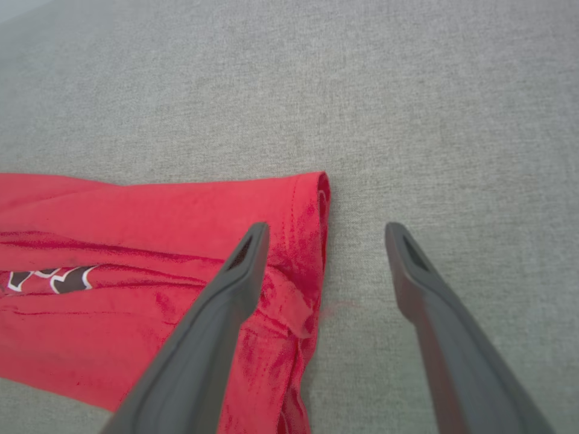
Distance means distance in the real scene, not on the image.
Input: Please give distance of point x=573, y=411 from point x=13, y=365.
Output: 300 millimeters.
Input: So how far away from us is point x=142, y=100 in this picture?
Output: 234 millimeters.
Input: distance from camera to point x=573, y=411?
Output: 107 millimeters.
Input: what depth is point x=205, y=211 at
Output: 167 millimeters.
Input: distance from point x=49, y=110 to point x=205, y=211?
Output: 213 millimeters.
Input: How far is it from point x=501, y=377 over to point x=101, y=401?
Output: 199 millimeters.
